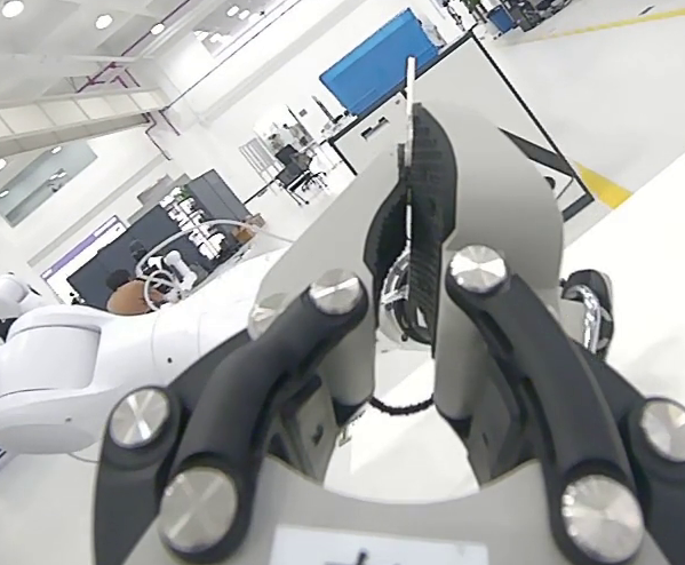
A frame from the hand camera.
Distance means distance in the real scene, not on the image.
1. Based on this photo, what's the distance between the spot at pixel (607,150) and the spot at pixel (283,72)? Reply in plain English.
The distance is about 13.5 ft.
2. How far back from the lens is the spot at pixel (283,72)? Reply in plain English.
I'd estimate 18.8 ft.
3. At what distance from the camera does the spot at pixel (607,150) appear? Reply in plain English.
About 8.2 ft.
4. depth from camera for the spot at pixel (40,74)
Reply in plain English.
It's 17.6 ft away.
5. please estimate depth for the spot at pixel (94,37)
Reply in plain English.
17.5 ft, roughly.
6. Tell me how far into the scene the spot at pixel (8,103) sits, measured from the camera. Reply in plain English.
I'd say 17.9 ft.
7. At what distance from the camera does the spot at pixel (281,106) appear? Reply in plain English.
Around 19.0 ft.
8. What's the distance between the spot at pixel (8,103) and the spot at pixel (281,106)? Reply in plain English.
About 9.3 ft, straight-line.
